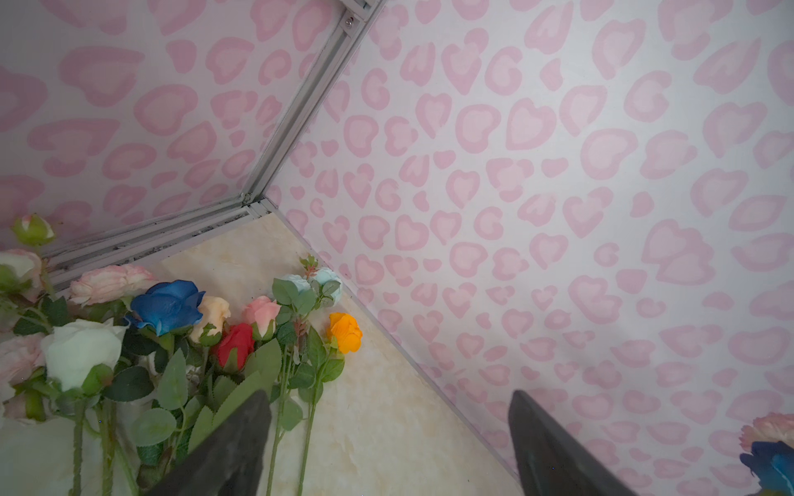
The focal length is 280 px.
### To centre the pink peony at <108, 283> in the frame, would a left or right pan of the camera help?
left

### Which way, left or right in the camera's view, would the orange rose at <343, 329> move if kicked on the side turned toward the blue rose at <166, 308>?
right

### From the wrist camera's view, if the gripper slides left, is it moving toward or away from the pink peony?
toward

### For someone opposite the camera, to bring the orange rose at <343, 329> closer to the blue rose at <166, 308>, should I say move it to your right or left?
right

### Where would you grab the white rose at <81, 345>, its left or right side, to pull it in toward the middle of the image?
right

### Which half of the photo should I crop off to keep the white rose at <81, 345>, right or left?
right

